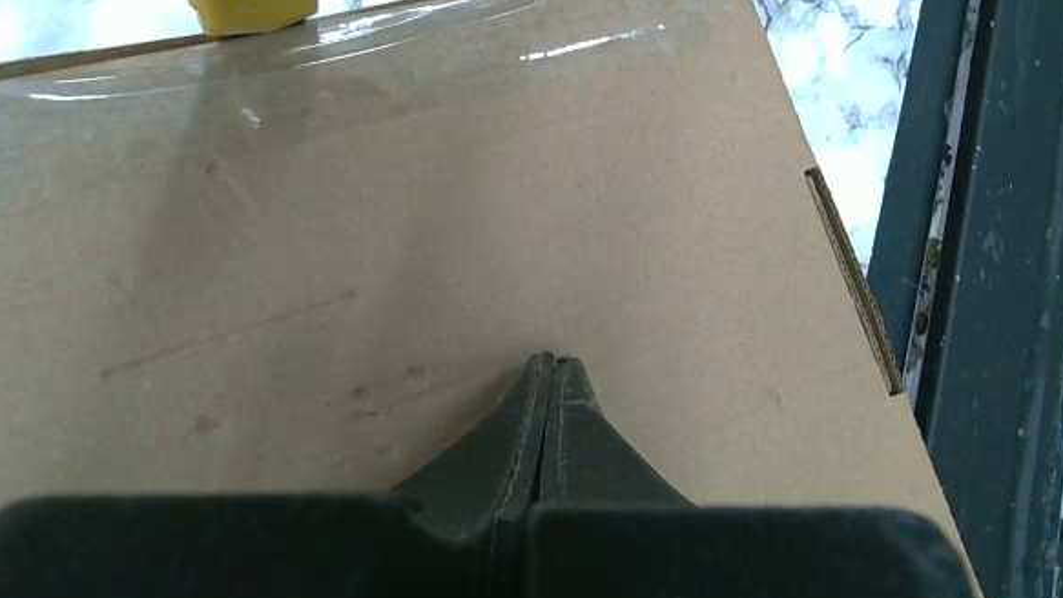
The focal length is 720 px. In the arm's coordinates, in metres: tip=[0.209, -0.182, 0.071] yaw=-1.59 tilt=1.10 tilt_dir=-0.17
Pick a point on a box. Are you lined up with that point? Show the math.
Box: at (288, 252)
Where the gripper would land if it went straight down: (550, 374)
Offset right in the picture: about -0.053 m
Offset up in the picture: about 0.023 m
Picture right, in the arm's axes = (cos(yaw), sin(yaw)) = (cos(-1.59), sin(-1.59)) = (-0.019, -1.000)
Picture up, in the arm's axes = (-sin(yaw), cos(yaw)) = (1.000, -0.019)
Move = offset right * picture right + offset up * picture up = -0.053 * (-0.019, -1.000) + 0.023 * (1.000, -0.019) = (0.024, 0.053) m
New position = tip + move = (0.209, -0.182) + (0.024, 0.053) = (0.233, -0.129) m
Distance to move = sqrt(0.024^2 + 0.053^2) = 0.058 m
Lined up (within 0.02 m)? 0.058 >= 0.02, so no
